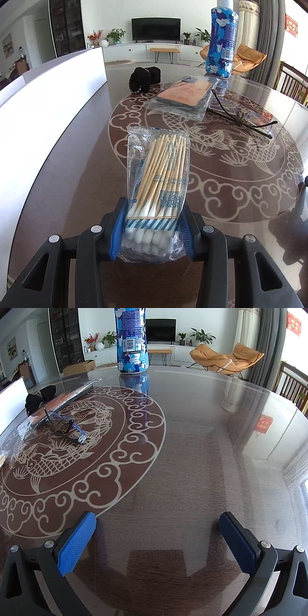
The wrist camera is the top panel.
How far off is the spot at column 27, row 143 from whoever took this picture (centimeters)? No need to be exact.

The camera is 12 centimeters from the spot at column 27, row 143.

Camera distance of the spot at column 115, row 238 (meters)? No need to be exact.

Roughly 0.07 meters from the viewpoint.

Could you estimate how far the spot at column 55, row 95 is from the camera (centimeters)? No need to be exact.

Somewhere near 16 centimeters.

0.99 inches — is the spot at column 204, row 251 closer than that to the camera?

No

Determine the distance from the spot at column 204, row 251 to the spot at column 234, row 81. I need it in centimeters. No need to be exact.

It comes to 51 centimeters.

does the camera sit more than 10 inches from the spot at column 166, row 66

Yes

